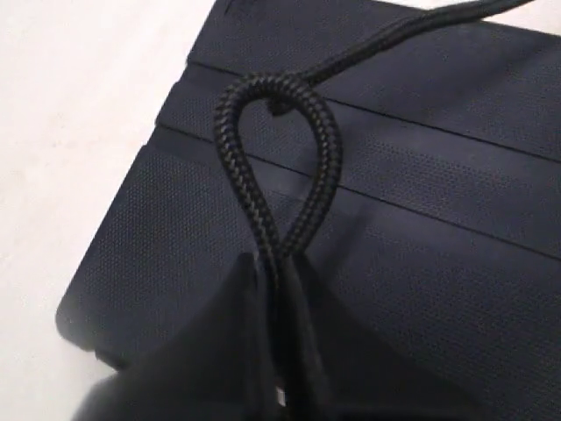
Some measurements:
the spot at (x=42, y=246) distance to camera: 29.8 cm
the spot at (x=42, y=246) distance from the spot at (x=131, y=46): 15.7 cm
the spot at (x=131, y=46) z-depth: 32.6 cm
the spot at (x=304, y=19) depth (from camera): 22.3 cm
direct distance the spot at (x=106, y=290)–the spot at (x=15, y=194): 15.6 cm
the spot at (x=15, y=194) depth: 31.5 cm
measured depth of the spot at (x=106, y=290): 21.2 cm
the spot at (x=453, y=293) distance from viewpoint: 17.2 cm
